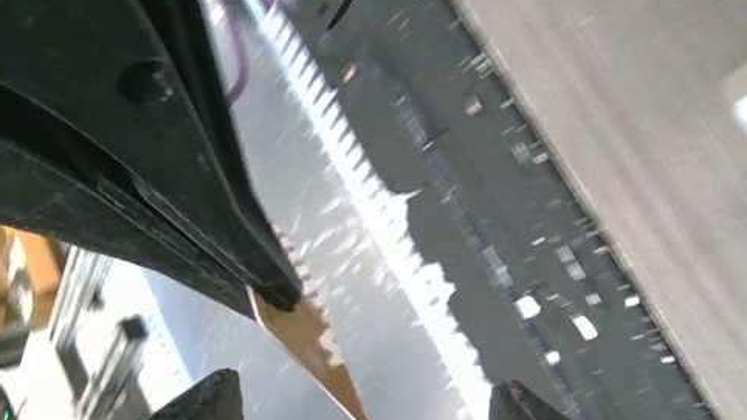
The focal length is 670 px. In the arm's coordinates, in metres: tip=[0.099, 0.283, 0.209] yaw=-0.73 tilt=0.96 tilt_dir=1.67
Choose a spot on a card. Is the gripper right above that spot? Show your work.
Card: pixel (320, 355)
Going straight down, the gripper lands at: (714, 251)
Error right in the picture: about -0.023 m
Error up in the picture: about -0.002 m
Picture right, in the arm's axes = (cos(yaw), sin(yaw)) = (cos(-0.73), sin(-0.73)) = (0.745, -0.667)
Picture up, in the arm's axes = (-sin(yaw), cos(yaw)) = (0.667, 0.745)
Move = error right * picture right + error up * picture up = -0.023 * (0.745, -0.667) + (-0.002) * (0.667, 0.745) = (-0.018, 0.014) m
Goal = tip + move = (0.099, 0.283) + (-0.018, 0.014) = (0.081, 0.297) m
Length of the move = sqrt((-0.018)^2 + 0.014^2) = 0.023 m
Lined up (within 0.02 m)? 0.023 >= 0.02, so no
